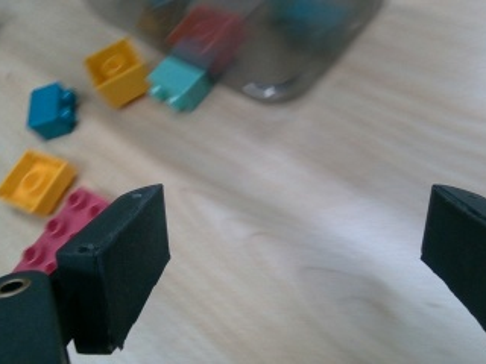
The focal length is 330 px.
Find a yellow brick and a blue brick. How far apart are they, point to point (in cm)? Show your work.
Yellow brick: pixel (35, 185), depth: about 18.6 cm
Blue brick: pixel (52, 100), depth: about 20.3 cm
Gap in the image plane: about 5.2 cm
Depth gap = 20.3 - 18.6 = 1.7 cm
Distance = sqrt(gap in the image plane^2 + depth gap^2) = sqrt(5.2^2 + 1.7^2) = 5.5 cm
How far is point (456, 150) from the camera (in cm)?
16.0
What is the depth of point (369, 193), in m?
0.16
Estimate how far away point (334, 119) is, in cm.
18.0
